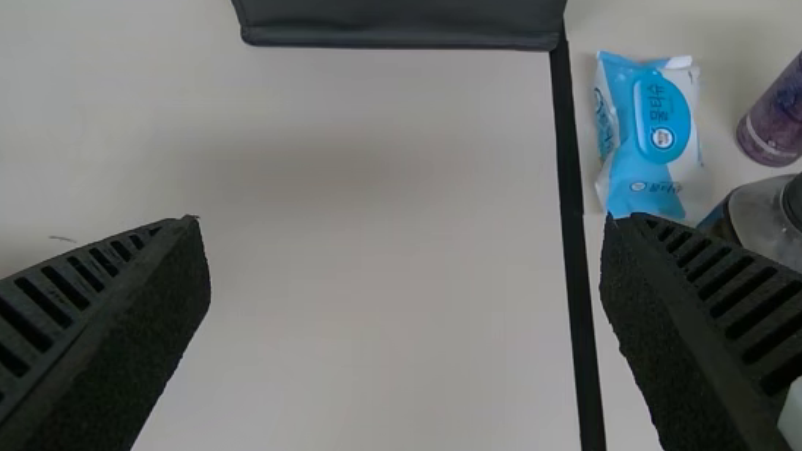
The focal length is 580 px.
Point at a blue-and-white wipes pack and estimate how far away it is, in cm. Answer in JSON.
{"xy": [647, 100], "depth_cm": 44.6}
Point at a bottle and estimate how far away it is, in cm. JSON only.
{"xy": [798, 220], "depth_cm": 30.4}
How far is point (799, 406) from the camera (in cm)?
6.0
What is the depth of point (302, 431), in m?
0.401
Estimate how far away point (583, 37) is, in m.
0.552
